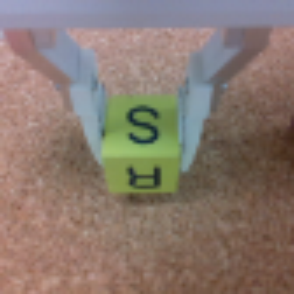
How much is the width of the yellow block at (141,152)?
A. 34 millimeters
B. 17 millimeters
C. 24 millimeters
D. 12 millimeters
A

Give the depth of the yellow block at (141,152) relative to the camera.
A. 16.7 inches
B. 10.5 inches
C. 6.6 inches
C

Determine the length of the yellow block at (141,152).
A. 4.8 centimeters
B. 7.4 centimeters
A

